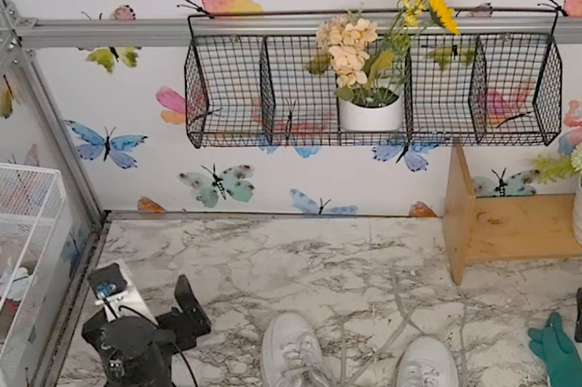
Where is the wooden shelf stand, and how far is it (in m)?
(481, 228), 1.130 m
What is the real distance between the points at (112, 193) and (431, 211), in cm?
63.9
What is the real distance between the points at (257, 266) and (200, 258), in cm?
11.2
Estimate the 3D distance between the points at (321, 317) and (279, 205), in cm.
29.8
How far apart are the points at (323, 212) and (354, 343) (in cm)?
33.3
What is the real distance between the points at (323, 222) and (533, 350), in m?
0.475
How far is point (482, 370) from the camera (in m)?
1.013
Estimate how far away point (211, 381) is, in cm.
100.0
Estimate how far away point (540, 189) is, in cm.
120.8
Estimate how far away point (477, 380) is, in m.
1.002
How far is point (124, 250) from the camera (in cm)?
118.2
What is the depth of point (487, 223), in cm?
112.2
